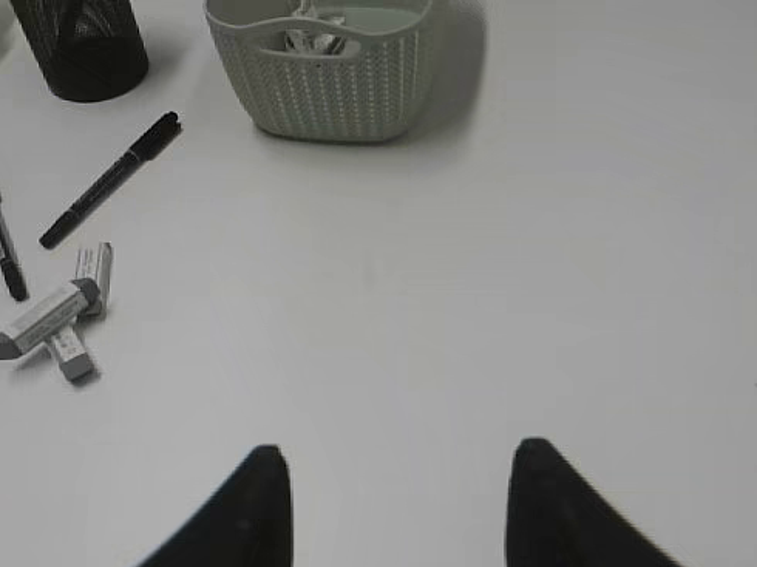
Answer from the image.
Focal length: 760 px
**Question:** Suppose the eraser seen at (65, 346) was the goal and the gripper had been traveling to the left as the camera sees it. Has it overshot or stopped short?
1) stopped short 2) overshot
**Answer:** 1

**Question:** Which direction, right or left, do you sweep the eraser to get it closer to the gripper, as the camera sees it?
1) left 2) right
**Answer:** 2

